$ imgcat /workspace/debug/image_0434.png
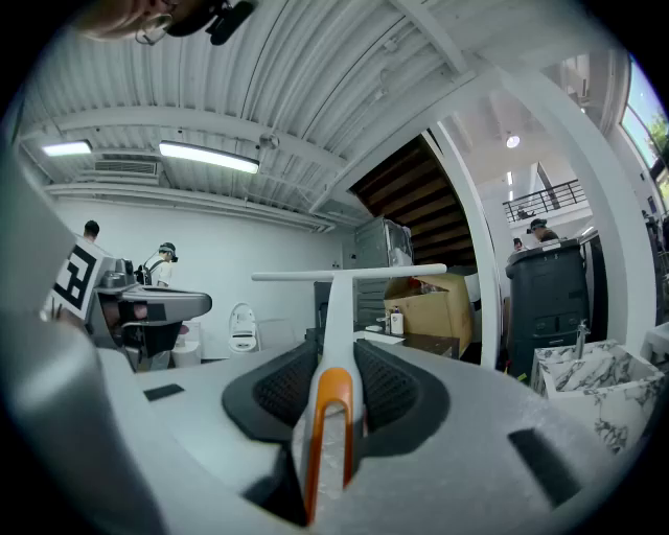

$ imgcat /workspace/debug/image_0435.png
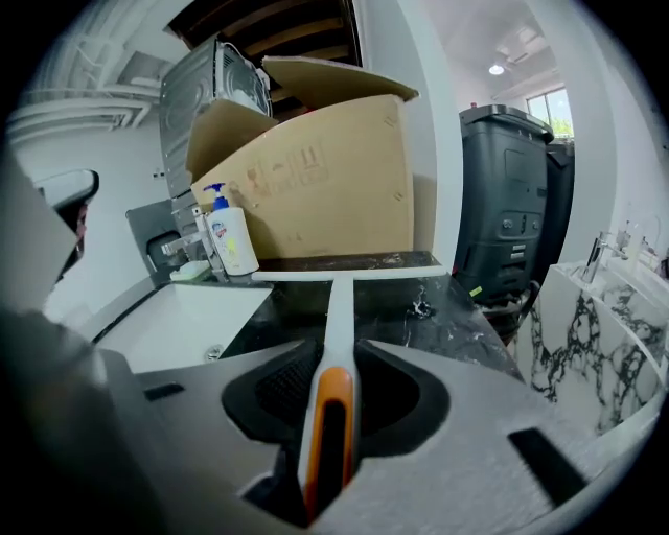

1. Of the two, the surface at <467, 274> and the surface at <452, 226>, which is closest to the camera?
the surface at <452, 226>
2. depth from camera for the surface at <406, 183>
approximately 25 cm
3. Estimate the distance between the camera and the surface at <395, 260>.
approximately 29 cm
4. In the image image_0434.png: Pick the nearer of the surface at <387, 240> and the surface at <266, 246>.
the surface at <387, 240>
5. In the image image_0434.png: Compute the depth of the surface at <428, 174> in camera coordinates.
approximately 166 cm
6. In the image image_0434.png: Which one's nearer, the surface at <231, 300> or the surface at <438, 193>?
the surface at <438, 193>
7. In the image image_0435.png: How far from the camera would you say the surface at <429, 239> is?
approximately 52 cm
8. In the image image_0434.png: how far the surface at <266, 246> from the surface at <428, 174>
approximately 280 cm
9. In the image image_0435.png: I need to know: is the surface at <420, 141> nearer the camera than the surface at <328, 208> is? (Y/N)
N
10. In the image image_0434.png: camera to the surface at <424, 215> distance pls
approximately 211 cm
